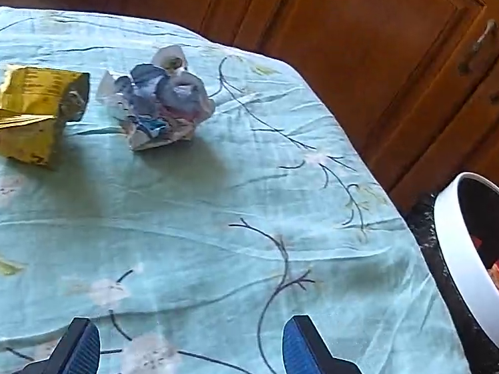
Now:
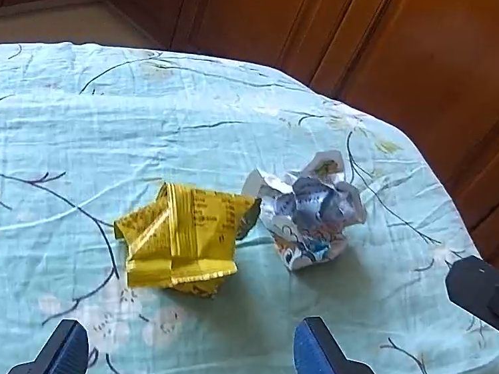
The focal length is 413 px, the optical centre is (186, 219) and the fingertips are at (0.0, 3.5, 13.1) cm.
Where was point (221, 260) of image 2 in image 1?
[42, 114]
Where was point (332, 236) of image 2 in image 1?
[175, 121]
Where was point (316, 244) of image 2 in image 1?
[152, 122]
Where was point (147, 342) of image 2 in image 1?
out of view
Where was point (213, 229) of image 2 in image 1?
[39, 92]
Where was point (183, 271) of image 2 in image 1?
[6, 121]
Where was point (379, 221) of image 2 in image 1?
[243, 125]
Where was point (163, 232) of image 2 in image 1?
out of view
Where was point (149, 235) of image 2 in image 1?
out of view
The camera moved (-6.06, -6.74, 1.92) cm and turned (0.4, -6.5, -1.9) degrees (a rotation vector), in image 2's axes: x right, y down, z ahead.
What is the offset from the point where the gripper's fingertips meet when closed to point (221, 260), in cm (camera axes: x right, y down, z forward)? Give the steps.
In image 1: (42, 114)
Lens distortion: large, but it has little effect on this depth
Corrected for the turn = (42, 114) rotated by (-0.4, 6.5, 1.9) degrees = (96, 117)
Disparity in y = 117 - 260 = -143 px
Pixels from centre = 117 - 219 = -102 px
Depth = (focal length * move down - pixels from centre * move ahead) / disparity = (413 * (-6.74) - (-102) * 1.92) / (-143) = (-2783.62 - (-195.84)) / (-143) = -2587.78 / (-143) = 18.1 cm
Right of the camera = (x - centre x) * depth / focal length = (221 - 186) * 18.1 / 413 = 1.5 cm
Down from the camera = (y - centre y) * depth / focal length = (260 - 219) * 18.1 / 413 = 1.8 cm
From the fingertips = (right, down, depth) - fingertips = (1.5, 1.8, 18.1) - (0.0, 3.5, 13.1) = (1.5, -1.7, 5.0) cm
Between the fingers? no
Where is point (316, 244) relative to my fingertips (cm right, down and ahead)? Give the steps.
In image 1: (152, 122)
Lens distortion: small
Corrected for the turn = (152, 122) rotated by (-0.4, 6.5, 1.9) degrees = (202, 125)
Disparity in y = 125 - 244 = -119 px
Pixels from centre = 125 - 219 = -94 px
Depth = (focal length * move down - pixels from centre * move ahead) / disparity = (413 * (-6.74) - (-94) * 1.92) / (-119) = (-2783.62 - (-180.48)) / (-119) = -2603.14 / (-119) = 21.9 cm
Right of the camera ~ 7.1 cm
Down from the camera ~ 1.4 cm
From the fingertips = (right, down, depth) - fingertips = (7.1, 1.4, 21.9) - (0.0, 3.5, 13.1) = (7.1, -2.1, 8.8) cm
Between the fingers? no
